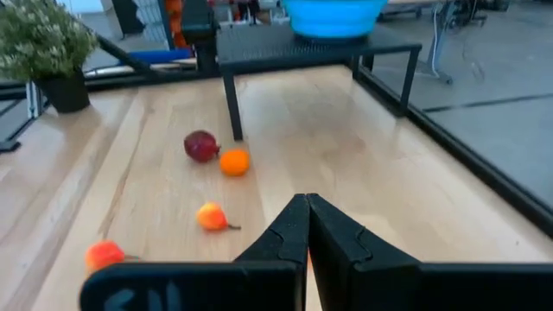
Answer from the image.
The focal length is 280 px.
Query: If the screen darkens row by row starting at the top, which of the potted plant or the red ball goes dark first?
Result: the potted plant
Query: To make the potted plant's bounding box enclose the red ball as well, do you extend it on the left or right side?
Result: right
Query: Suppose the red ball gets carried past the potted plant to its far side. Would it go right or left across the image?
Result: left
